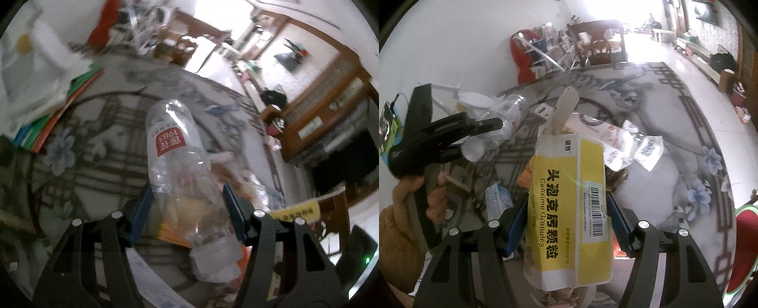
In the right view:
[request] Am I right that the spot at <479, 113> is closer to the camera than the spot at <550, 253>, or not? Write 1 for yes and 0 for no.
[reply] 0
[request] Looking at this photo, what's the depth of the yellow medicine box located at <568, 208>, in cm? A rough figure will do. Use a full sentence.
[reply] Along the camera's viewing axis, the yellow medicine box located at <568, 208> is 9cm out.
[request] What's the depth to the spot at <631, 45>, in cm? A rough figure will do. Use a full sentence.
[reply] The spot at <631, 45> lies at roughly 210cm from the camera.
